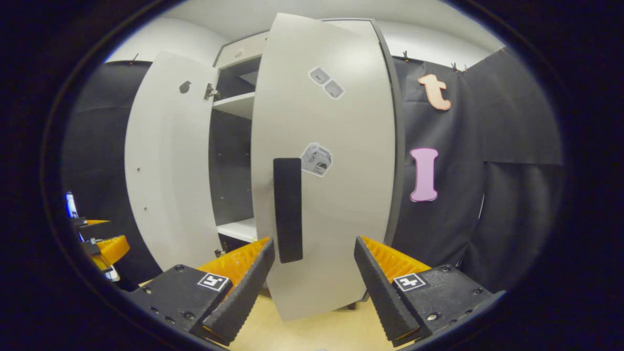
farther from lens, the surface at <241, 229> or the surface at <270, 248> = the surface at <241, 229>
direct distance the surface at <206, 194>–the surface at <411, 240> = 105 cm
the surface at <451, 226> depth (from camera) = 70 cm
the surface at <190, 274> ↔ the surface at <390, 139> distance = 35 cm
